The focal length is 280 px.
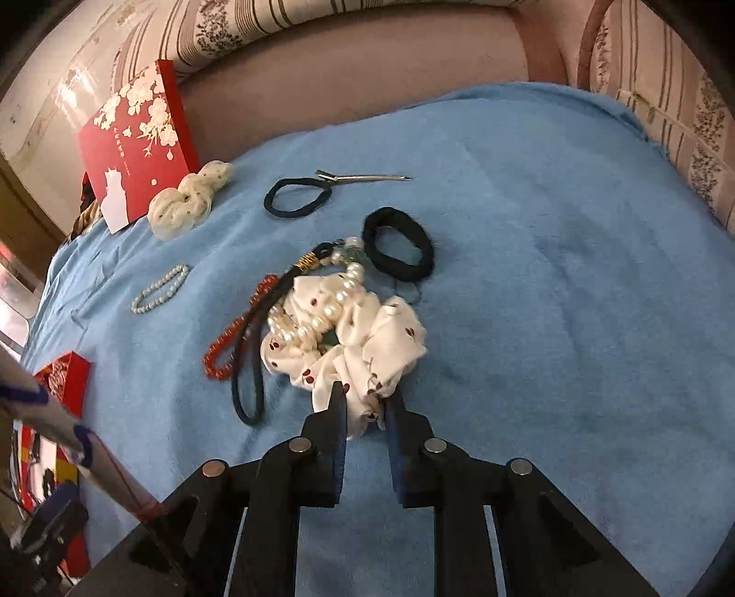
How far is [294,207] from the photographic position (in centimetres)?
22.2

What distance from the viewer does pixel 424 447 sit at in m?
0.076

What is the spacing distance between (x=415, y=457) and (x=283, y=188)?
25.1 centimetres

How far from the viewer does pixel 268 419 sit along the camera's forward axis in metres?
0.140

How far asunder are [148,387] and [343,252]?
7.17 inches

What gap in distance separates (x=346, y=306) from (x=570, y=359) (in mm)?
119

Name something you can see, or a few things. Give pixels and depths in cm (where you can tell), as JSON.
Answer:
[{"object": "blue cloth", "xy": [551, 275], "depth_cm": 13.5}, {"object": "white cherry-print fabric scrunchie", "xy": [368, 340], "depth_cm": 12.0}, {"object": "pearl bracelet", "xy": [322, 317]}]

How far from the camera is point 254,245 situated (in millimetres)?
204

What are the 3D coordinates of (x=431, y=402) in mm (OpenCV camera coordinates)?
(32, 40, 127)

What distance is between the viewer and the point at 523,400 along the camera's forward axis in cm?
11.4

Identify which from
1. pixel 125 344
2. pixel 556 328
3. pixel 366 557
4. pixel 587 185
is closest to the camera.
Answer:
pixel 366 557

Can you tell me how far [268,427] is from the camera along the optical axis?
13.8 cm

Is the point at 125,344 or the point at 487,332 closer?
the point at 487,332

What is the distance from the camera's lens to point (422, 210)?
0.188 m

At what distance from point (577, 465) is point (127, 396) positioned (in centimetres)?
30.9

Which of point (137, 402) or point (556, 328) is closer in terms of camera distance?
point (556, 328)

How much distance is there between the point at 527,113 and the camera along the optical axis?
239 mm

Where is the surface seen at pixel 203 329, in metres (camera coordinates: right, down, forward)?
(-0.112, 0.009, 0.176)
